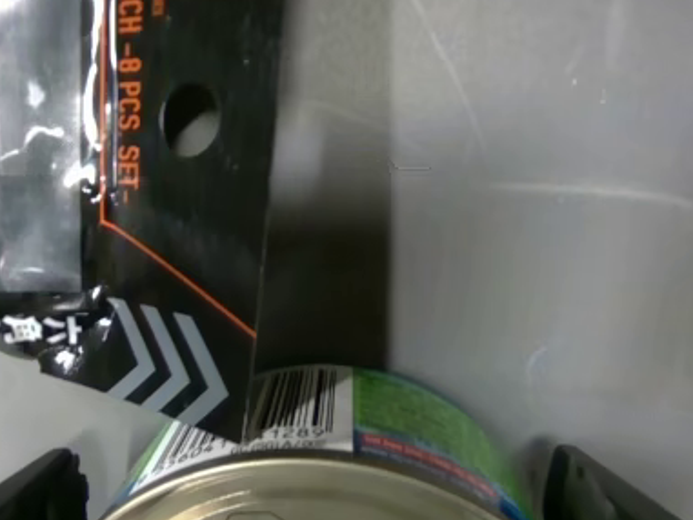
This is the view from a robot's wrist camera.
**In a top-to-bottom list of what's in the photo, would the can at (361, 506) be placed after the barcode at (297, 399)?**
Yes.

**If a level laser beam moves upward across the image from its bottom, which of the can at (361, 506) or the barcode at (297, 399) does it cross first?**
The can.

